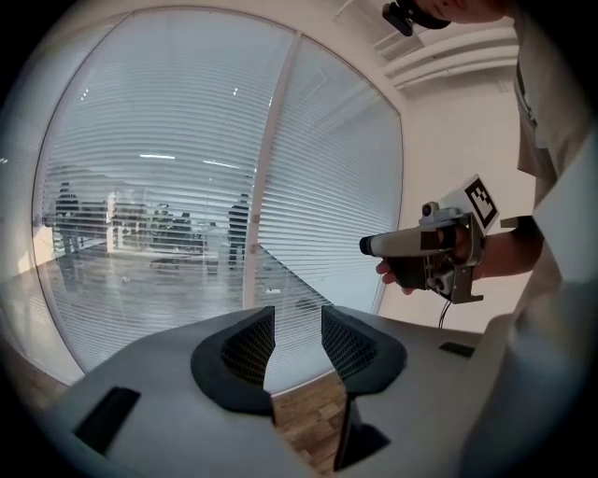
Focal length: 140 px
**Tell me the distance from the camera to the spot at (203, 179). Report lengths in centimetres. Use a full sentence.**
Measured from the camera, the spot at (203, 179) is 39.5 centimeters away.

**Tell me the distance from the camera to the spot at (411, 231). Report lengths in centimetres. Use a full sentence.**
Measured from the camera, the spot at (411, 231) is 12.0 centimeters away.

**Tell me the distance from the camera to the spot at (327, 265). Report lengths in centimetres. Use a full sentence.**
Measured from the camera, the spot at (327, 265) is 73.0 centimeters away.

